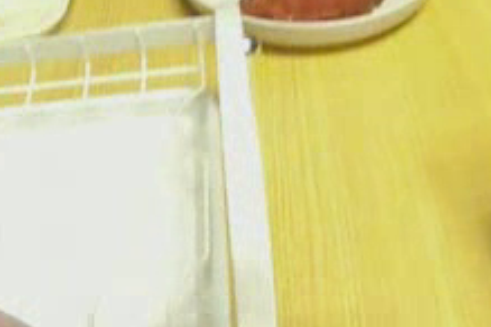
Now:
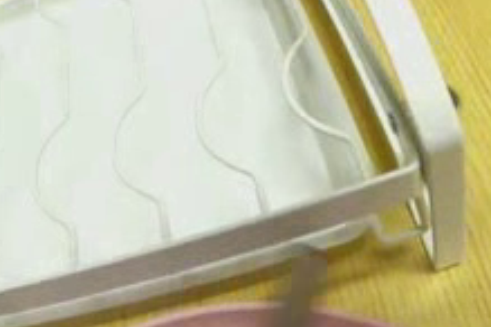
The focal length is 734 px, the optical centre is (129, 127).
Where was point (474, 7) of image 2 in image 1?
[378, 237]
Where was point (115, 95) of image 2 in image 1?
[40, 239]
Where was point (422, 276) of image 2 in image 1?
out of view
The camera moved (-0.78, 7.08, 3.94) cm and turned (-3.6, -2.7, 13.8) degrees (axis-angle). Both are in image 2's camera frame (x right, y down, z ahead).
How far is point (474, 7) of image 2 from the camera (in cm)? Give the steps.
Match in image 1: (378, 237)
Lens distortion: too large to triangulate
Depth by eye: about 30.6 cm
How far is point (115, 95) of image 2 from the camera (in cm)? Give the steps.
Match in image 1: (40, 239)
Lens distortion: too large to triangulate
Depth by eye: about 36.0 cm
